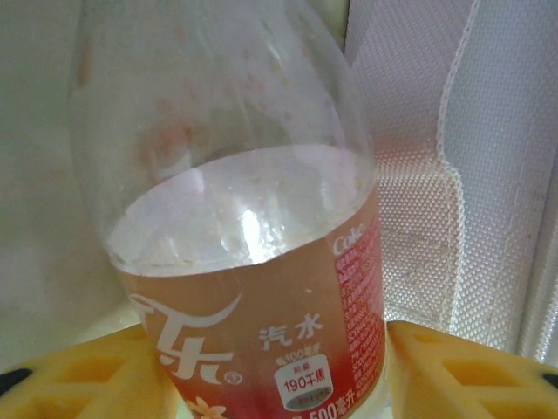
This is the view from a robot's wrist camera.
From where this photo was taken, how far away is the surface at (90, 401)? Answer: About 5 centimetres
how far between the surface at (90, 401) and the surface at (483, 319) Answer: About 10 centimetres
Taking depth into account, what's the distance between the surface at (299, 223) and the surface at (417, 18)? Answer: About 7 centimetres
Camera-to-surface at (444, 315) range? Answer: About 11 centimetres
